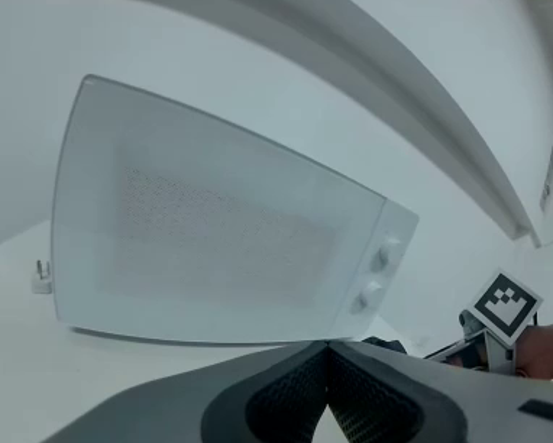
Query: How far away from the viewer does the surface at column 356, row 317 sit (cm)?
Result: 33 cm from the camera.
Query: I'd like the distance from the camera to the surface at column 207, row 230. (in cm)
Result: 22 cm or so.
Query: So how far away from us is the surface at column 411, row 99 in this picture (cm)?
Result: The depth is 68 cm.
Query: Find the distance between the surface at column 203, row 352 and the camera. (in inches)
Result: 10 in or so.
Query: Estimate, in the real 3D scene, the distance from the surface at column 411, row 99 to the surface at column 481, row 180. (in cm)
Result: Approximately 72 cm.
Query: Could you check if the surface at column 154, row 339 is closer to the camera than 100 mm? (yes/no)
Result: no
